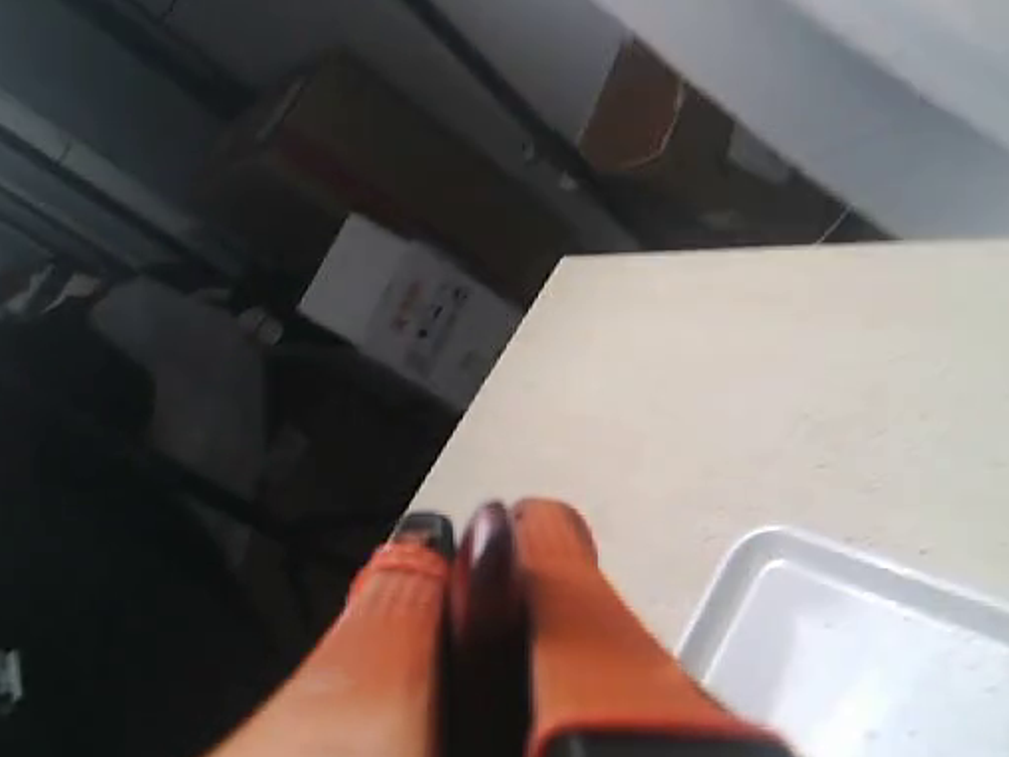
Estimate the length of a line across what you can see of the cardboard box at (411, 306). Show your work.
Physical span ≈ 20.9 cm
Edges: (379, 360), (442, 256)
Apparent span = √((442 − 379)² + (360 − 256)²) = 122 px
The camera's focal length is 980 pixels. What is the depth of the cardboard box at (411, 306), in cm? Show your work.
Distance = focal length × physical span ÷ apparent span = 980 × 20.9 ÷ 122 = 167.9 cm
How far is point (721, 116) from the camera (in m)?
0.903
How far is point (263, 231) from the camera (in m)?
1.897
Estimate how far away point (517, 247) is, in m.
1.787
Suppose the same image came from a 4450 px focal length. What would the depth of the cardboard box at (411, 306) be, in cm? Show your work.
Distance = focal length × physical span ÷ apparent span = 4450 × 20.9 ÷ 122 = 762.3 cm
